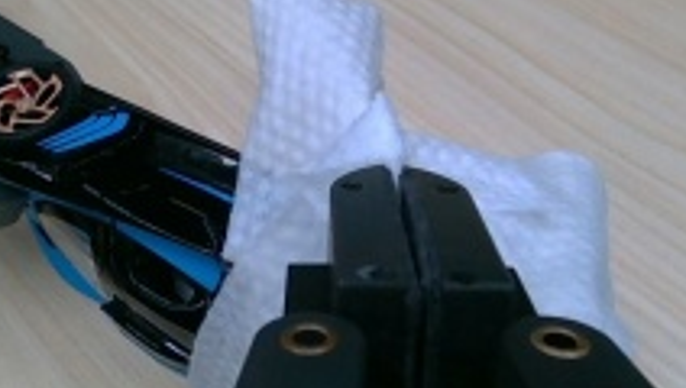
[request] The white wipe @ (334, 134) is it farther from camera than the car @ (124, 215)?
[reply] no
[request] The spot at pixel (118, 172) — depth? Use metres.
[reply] It's about 0.138 metres away.
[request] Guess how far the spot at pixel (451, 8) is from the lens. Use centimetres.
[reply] 26.6 centimetres from the camera.
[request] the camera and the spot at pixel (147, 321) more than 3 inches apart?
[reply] yes
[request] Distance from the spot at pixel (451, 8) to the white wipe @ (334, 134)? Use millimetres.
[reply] roughly 171 millimetres
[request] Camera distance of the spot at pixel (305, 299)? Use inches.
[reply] Somewhere near 3.2 inches.
